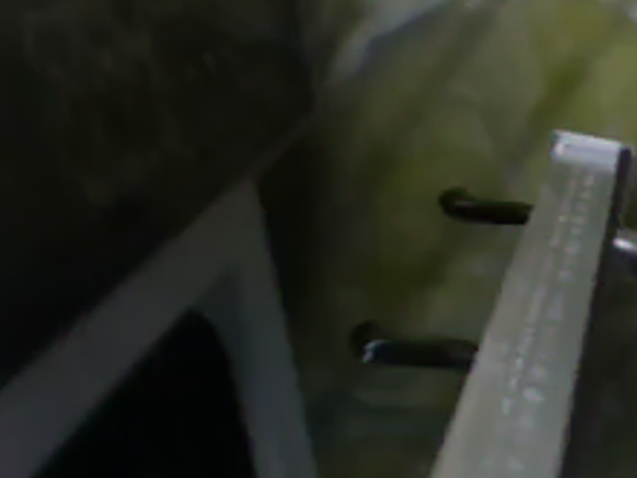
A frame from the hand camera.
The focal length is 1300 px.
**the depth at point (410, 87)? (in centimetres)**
48.4 centimetres

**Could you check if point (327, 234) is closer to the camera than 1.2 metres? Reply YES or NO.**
YES

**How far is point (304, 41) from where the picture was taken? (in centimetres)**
45.7 centimetres

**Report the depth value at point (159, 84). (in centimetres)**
34.5 centimetres

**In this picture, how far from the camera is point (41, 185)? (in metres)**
0.288 metres

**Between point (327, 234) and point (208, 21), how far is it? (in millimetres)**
151 millimetres

